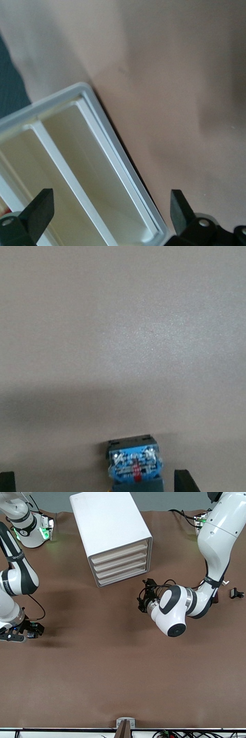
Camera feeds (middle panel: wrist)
What's the straight-line gap from fingertip to the button at 135,477? Answer: Looks like 31 millimetres.
